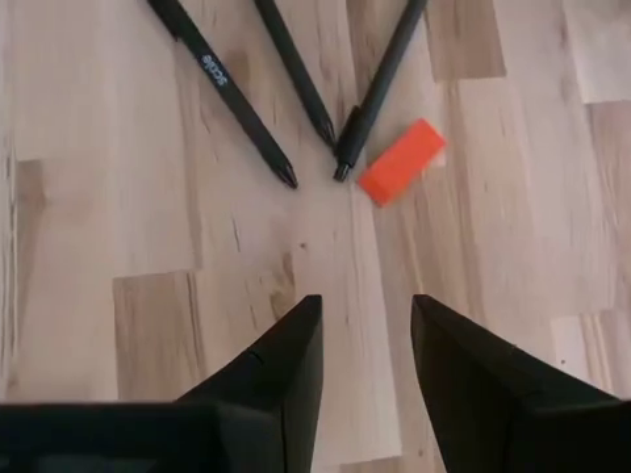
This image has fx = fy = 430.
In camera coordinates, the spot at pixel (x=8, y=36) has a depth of 9 inches.
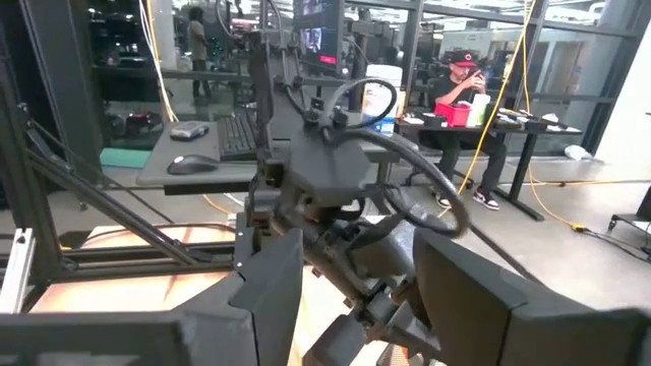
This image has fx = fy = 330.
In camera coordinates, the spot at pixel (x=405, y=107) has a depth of 102 inches.
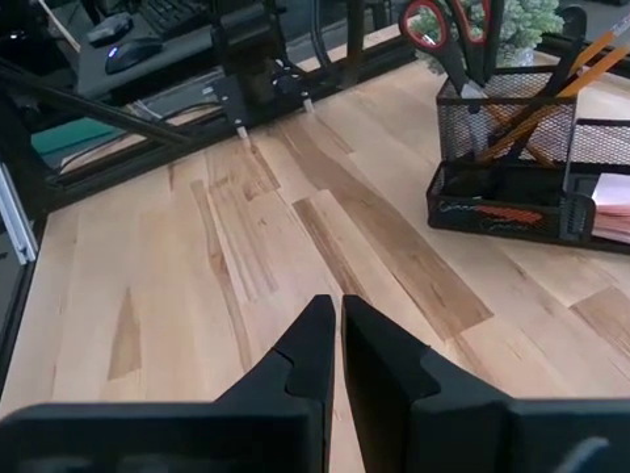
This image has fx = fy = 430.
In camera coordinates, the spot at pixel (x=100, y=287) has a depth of 18 inches.
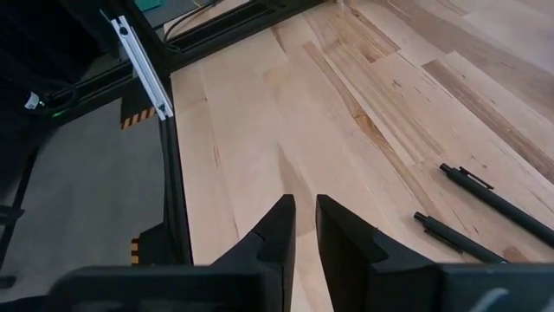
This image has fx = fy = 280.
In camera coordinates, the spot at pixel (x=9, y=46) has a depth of 72 inches.
